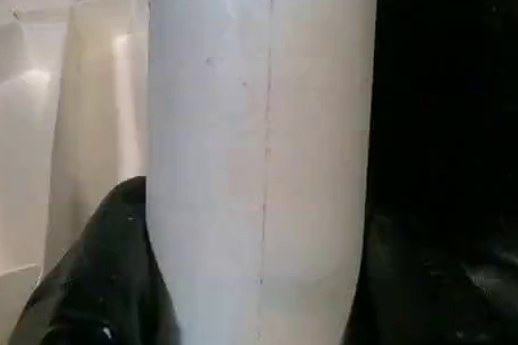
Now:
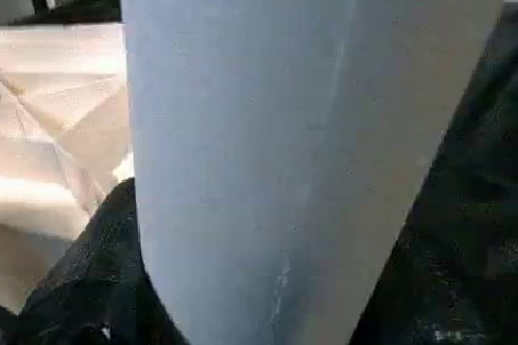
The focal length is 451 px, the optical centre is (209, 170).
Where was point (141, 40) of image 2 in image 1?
moved
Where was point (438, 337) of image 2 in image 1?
moved
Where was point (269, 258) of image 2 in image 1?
moved
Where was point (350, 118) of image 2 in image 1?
moved
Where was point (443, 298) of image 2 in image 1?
on the gripper
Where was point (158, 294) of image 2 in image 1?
moved
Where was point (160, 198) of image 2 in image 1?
moved
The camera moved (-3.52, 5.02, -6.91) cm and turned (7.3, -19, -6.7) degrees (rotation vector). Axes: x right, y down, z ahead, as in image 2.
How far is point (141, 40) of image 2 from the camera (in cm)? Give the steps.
Same point in image 1: it moved, so can't triangulate
Depth by eye: about 5.1 cm
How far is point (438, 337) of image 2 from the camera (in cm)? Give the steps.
Same point in image 1: it moved, so can't triangulate
Depth by eye: about 6.0 cm
